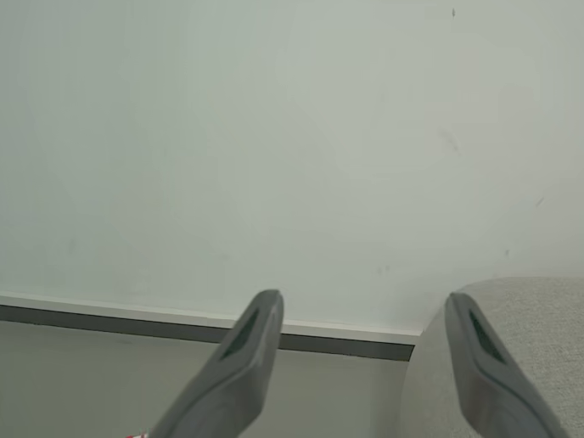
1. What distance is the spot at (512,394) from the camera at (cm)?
6.6 cm
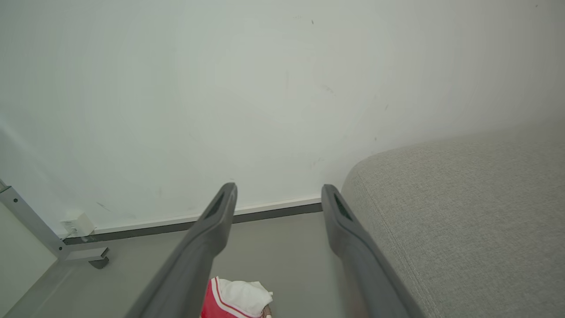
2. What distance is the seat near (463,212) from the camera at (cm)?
25.0 cm
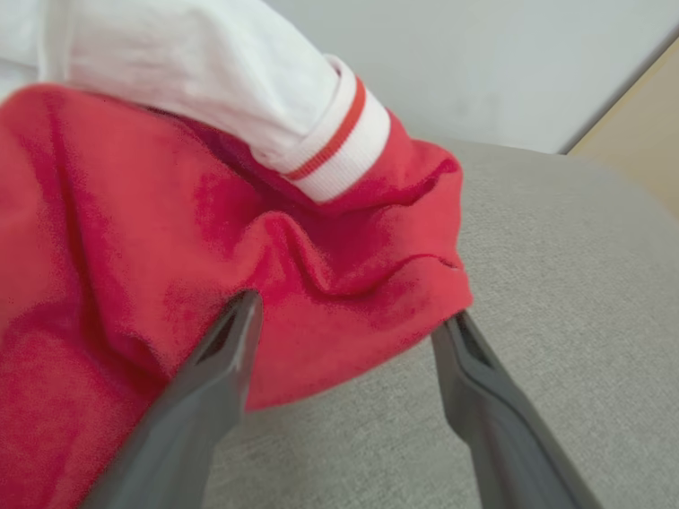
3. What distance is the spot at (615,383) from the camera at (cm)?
19.7 cm
